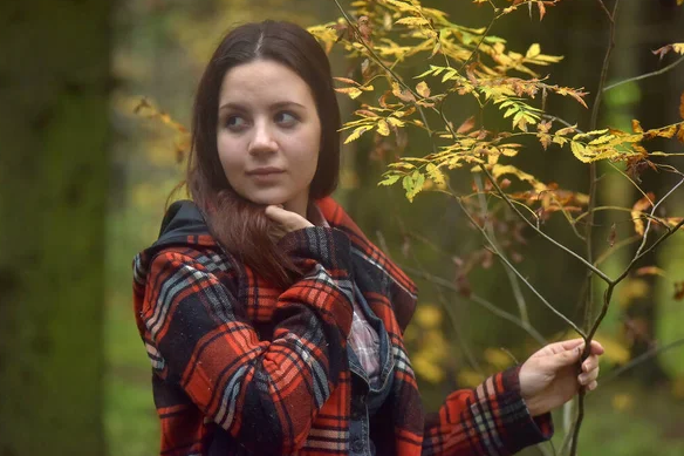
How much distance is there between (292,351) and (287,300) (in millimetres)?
178

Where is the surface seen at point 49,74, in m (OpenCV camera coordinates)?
(-1.26, -0.66, 7.64)

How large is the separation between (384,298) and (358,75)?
6.41 feet

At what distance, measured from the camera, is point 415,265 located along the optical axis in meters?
7.64

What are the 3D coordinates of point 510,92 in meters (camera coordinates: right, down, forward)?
(0.42, -0.34, 4.39)

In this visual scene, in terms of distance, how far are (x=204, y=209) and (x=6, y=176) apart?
3499 millimetres

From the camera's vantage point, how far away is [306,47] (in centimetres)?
432

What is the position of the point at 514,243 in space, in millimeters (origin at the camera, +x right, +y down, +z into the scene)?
(699, 62, 7168)

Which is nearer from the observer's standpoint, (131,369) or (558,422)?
(558,422)

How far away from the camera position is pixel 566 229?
7726mm

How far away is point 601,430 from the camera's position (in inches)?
498

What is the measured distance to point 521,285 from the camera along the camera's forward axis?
24.6 ft

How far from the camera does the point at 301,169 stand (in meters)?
4.28

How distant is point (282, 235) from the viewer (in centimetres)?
416

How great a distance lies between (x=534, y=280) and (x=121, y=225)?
1797 centimetres

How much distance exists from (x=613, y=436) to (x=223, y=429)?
8943mm

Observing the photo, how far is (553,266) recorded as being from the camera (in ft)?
26.0

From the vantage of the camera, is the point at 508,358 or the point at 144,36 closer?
the point at 508,358

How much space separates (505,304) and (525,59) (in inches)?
116

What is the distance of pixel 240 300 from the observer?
3985mm

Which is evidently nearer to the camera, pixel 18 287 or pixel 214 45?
pixel 214 45

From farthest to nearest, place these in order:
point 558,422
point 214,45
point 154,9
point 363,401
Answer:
1. point 154,9
2. point 558,422
3. point 214,45
4. point 363,401

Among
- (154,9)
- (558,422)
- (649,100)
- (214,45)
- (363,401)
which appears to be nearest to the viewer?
(363,401)
